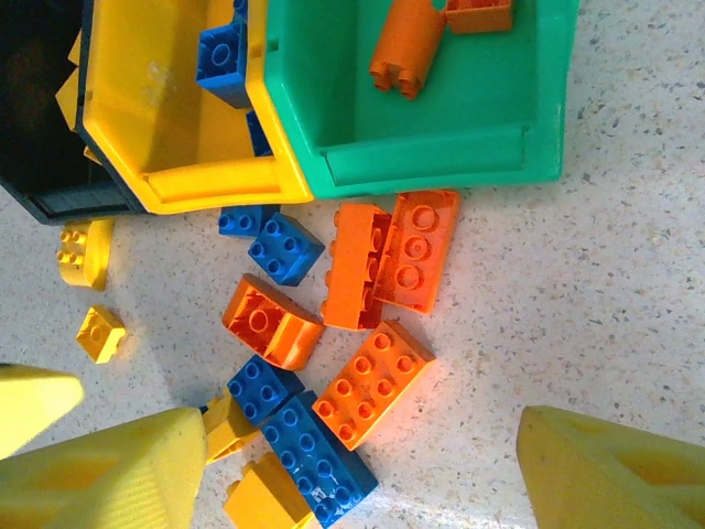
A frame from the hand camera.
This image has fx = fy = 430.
Q: Is the long blue brick at (314, 457) located at a straight-line distance of at most 0.07 m from the gripper's fingertips?
A: nope
Q: Which sideways direction should the gripper take to stay clear of the orange arched brick at (270, 322)?
A: right
Q: If the long blue brick at (314, 457) were slid to the orange arched brick at (270, 322), which way would it move in the image, down or up?
A: up
